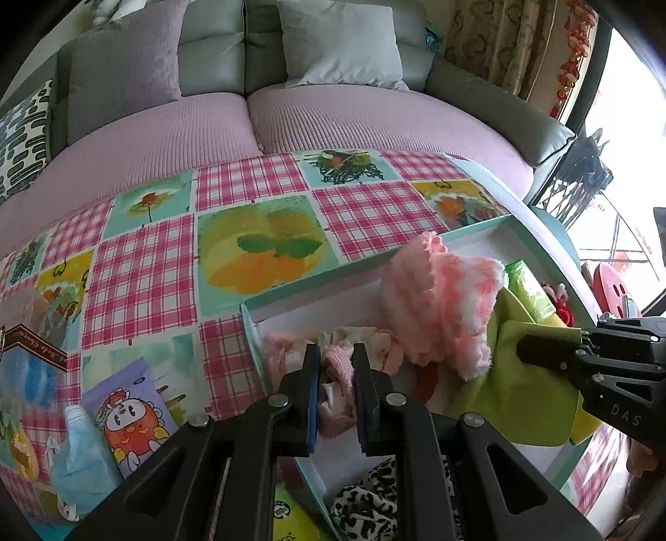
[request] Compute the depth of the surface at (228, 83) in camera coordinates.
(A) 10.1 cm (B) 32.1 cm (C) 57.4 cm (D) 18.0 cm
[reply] (C) 57.4 cm
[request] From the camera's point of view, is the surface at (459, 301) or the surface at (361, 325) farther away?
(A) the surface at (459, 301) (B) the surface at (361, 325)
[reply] (B) the surface at (361, 325)
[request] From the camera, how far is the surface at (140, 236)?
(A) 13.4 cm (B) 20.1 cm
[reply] (B) 20.1 cm
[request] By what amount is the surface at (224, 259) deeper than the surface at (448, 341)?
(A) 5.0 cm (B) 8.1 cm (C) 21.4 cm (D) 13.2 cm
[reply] (B) 8.1 cm
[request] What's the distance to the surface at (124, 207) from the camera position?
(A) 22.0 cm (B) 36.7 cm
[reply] (A) 22.0 cm
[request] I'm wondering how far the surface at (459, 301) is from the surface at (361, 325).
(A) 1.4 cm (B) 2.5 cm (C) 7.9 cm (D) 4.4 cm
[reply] (C) 7.9 cm
